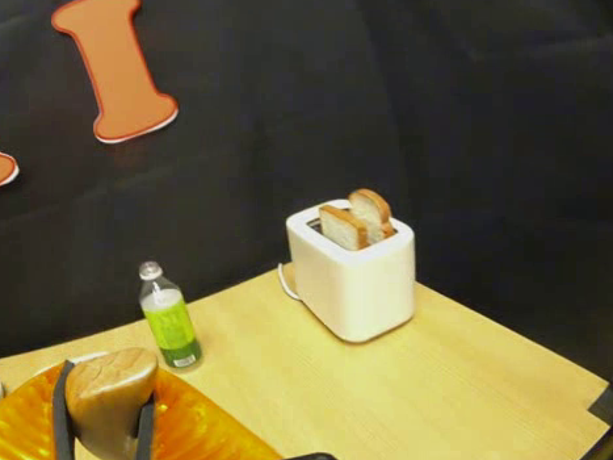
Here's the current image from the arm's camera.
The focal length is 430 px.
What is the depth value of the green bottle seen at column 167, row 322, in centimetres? 57.4 centimetres
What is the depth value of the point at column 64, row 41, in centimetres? 58.5 centimetres
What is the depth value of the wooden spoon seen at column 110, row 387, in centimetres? 10.1 centimetres
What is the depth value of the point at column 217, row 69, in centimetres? 74.3 centimetres
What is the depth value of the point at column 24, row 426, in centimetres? 8.3 centimetres
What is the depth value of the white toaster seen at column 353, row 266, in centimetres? 53.9 centimetres
